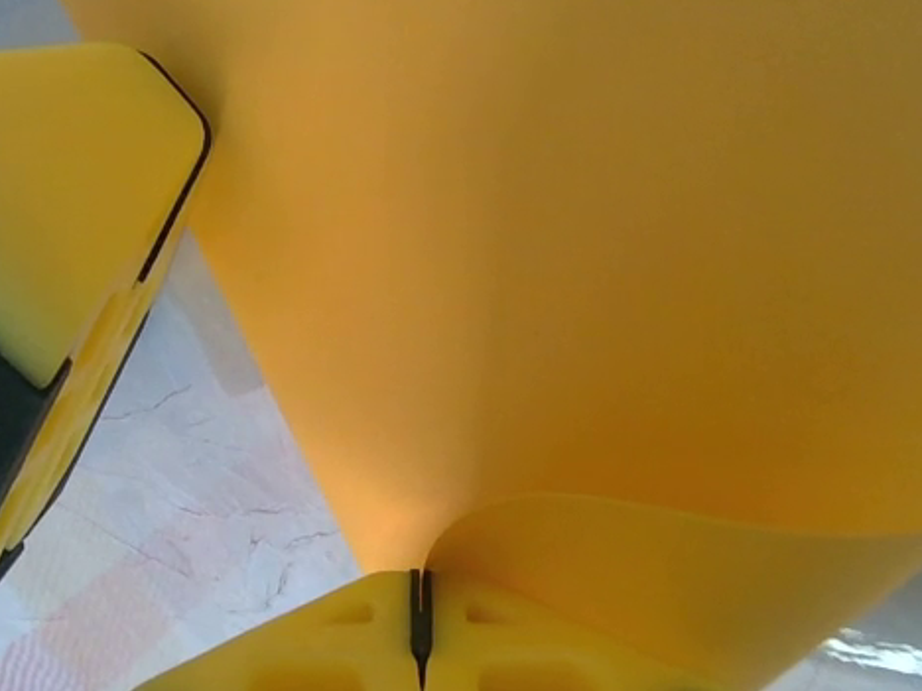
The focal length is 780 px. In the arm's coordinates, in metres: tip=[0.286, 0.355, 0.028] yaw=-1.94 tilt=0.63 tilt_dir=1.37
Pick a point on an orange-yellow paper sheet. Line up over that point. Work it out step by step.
Orange-yellow paper sheet: pixel (623, 227)
Spot straight below the gripper: (479, 547)
Error right in the image ~ 0.012 m
Error up in the image ~ 0.047 m
Image right, in the arm's axes = (cos(yaw), sin(yaw)) = (cos(-1.94), sin(-1.94)) = (-0.361, -0.933)
Image up, in the arm's axes = (-sin(yaw), cos(yaw)) = (0.933, -0.361)
Move = error right * image right + error up * image up = 0.012 * (-0.361, -0.933) + 0.047 * (0.933, -0.361) = (0.040, -0.028) m
Goal = tip + move = (0.286, 0.355) + (0.040, -0.028) = (0.326, 0.327) m
Length of the move = sqrt(0.040**2 + (-0.028)**2) = 0.049 m
Lined up before the move (within 0.02 m)? 0.049 >= 0.02, so no
